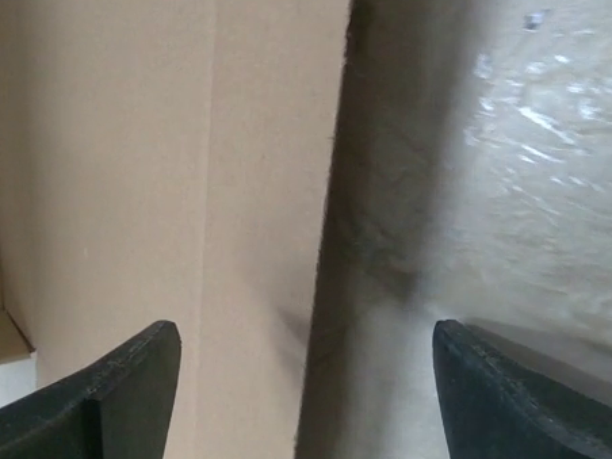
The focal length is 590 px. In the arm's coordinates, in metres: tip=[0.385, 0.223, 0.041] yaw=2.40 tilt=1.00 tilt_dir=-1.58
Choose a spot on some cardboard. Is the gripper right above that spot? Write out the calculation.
Cardboard: pixel (31, 111)
Going straight down, the gripper lands at: (374, 309)
Offset right in the image ≈ -0.209 m
Offset up in the image ≈ 0.062 m
Image right, in the arm's axes = (cos(yaw), sin(yaw)) = (cos(2.40), sin(2.40)) = (-0.737, 0.675)
Image up, in the arm's axes = (-sin(yaw), cos(yaw)) = (-0.675, -0.737)
Move = offset right · image right + offset up · image up = -0.209 · (-0.737, 0.675) + 0.062 · (-0.675, -0.737) = (0.112, -0.187) m
Target = tip + move = (0.385, 0.223) + (0.112, -0.187) = (0.497, 0.036) m
Distance to move = √(0.112² + (-0.187)²) = 0.218 m
Lined up (within 0.02 m)? 0.218 ≥ 0.02, so no
